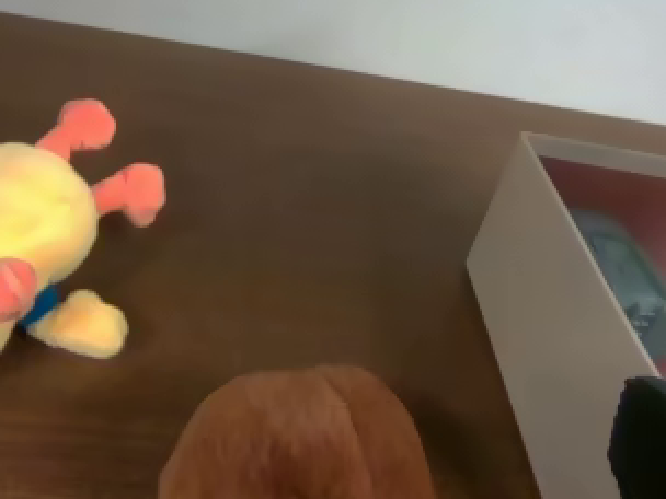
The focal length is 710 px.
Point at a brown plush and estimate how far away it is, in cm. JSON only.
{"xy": [296, 480], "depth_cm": 18.8}
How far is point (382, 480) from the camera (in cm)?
18.8
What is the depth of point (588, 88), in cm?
65.3
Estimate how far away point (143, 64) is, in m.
0.564
